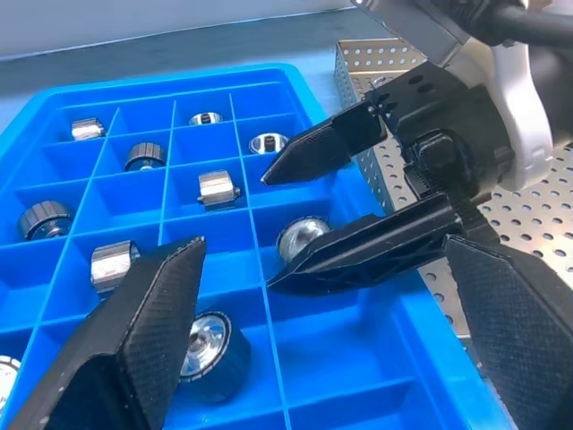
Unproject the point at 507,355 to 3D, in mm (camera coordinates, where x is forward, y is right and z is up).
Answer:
(74, 47, -30)

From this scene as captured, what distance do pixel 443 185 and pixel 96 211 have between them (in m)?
0.210

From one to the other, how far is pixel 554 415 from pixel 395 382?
0.261ft

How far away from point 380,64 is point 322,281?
391mm

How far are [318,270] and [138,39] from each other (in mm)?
620

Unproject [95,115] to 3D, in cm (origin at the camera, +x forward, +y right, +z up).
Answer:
(30.6, -17.0, 8.9)

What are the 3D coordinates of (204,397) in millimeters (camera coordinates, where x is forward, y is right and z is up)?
(154, -37, -80)

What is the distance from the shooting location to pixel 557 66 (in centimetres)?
12.7

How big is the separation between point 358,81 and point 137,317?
432 millimetres

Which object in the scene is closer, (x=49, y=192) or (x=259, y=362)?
(x=259, y=362)

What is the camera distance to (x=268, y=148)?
0.275 m

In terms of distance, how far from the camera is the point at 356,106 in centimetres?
18.5

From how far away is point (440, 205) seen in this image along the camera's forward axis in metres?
0.130

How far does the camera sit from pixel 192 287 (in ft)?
0.305

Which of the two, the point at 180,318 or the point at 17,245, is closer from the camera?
the point at 180,318

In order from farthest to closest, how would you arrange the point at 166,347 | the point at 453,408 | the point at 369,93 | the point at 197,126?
the point at 197,126 > the point at 369,93 > the point at 453,408 > the point at 166,347

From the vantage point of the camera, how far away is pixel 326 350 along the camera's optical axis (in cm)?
17.8

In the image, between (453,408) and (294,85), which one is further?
(294,85)

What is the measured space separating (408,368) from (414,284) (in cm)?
3.4

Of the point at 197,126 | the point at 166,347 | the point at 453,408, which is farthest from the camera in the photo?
the point at 197,126

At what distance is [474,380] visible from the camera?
0.121 m

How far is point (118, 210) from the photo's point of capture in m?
0.250

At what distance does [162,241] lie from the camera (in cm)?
19.5
